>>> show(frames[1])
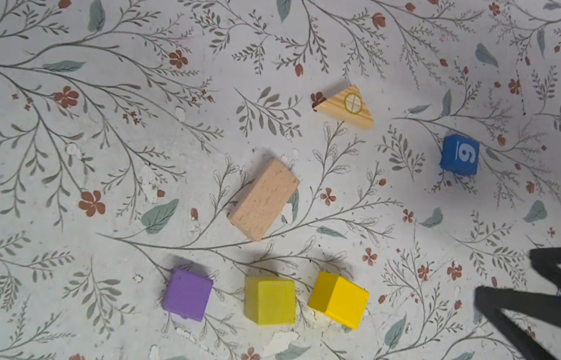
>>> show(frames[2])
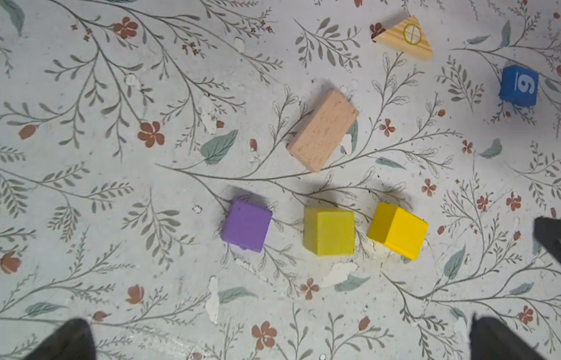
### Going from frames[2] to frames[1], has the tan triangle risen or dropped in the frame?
Dropped.

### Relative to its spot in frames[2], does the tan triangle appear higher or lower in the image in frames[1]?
Lower.

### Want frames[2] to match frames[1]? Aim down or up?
Up.

